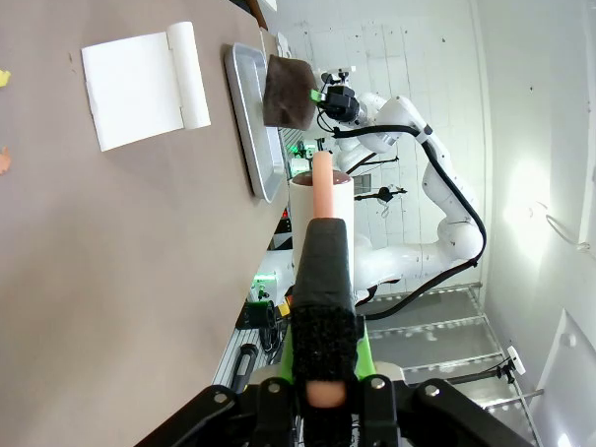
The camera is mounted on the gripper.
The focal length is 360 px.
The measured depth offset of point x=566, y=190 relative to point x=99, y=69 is 183cm.
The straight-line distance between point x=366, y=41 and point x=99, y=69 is 360cm.
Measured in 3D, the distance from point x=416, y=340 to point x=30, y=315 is 397cm.
